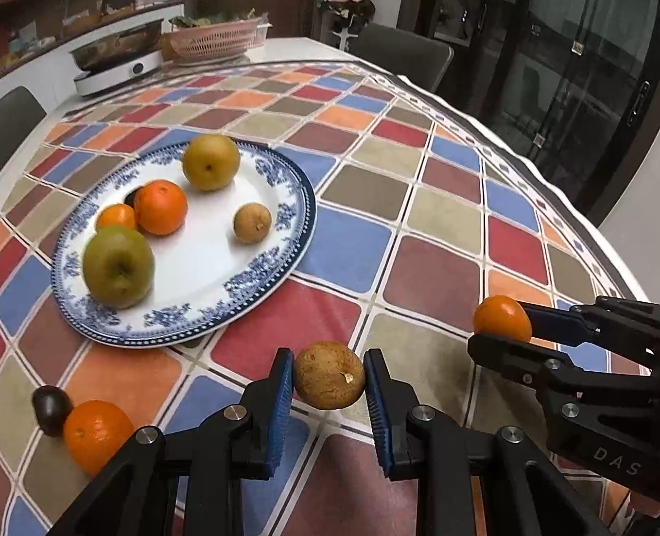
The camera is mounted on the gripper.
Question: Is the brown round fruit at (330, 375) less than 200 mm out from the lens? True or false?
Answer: true

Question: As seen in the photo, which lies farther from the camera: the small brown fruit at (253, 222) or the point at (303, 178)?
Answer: the point at (303, 178)

